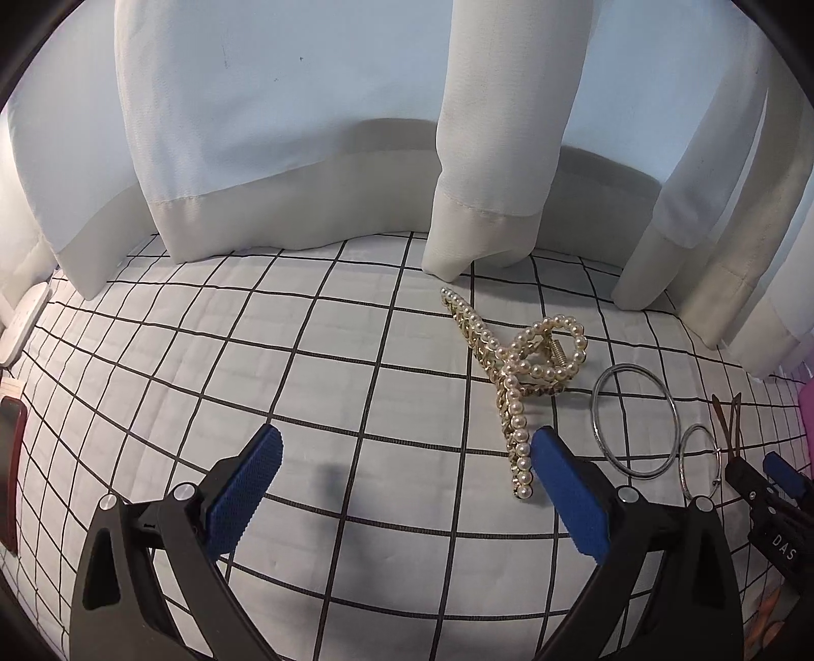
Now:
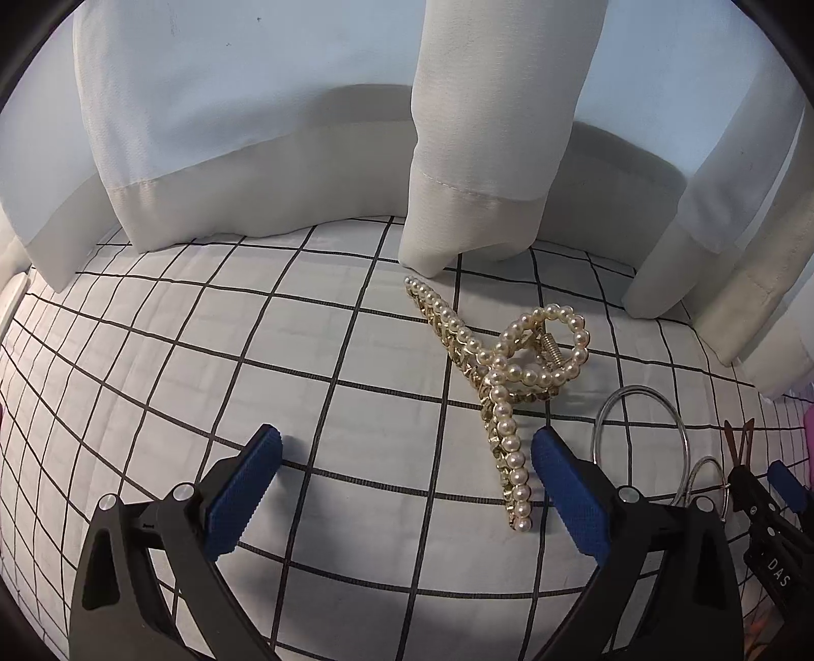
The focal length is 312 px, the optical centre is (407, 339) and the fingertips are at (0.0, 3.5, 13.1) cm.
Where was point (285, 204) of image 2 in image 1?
[320, 220]
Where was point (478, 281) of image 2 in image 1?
[489, 284]
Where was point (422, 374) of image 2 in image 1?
[449, 355]
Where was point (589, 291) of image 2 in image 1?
[582, 289]
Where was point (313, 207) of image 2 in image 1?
[344, 223]
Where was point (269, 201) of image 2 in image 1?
[306, 218]
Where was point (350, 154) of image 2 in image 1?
[378, 178]
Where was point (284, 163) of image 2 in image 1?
[321, 186]
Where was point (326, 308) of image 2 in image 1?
[365, 308]
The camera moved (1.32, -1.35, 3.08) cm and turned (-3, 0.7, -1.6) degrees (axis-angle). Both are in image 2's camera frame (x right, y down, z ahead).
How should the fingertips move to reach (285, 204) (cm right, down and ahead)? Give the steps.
Same point in image 1: (320, 220)
Lens distortion: too large to triangulate
Depth by eye ≈ 16.6 cm
Right of the camera ≈ -7.4 cm
Down from the camera ≈ -8.2 cm
Offset = (right, down, depth) − fingertips = (-7.4, -8.2, 16.6) − (0.0, 3.5, 13.1) = (-7.4, -11.7, 3.5) cm
Is that point where the fingertips would close? no
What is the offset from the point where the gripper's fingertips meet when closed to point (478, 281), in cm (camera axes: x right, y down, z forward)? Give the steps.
Same point in image 1: (489, 284)
Lens distortion: small
With the camera's turn undone = (489, 284) rotated by (3, -0.7, 1.6) degrees = (488, 269)
Shift in y = 269 − 281 = -12 px
Pixels from centre = 269 − 339 = -70 px
Depth = (focal length × move down − pixels from centre × move ahead) / shift = (312 × (-1.35) − (-70) × 3.08) / (-12) = (-421.2 − (-215.6)) / (-12) = -205.6 / (-12) = 17.1 cm
Right of the camera ≈ 4.0 cm
Down from the camera ≈ -3.3 cm
Offset = (right, down, depth) − fingertips = (4.0, -3.3, 17.1) − (0.0, 3.5, 13.1) = (4.0, -6.8, 4.0) cm
Is that point where the fingertips would close? no
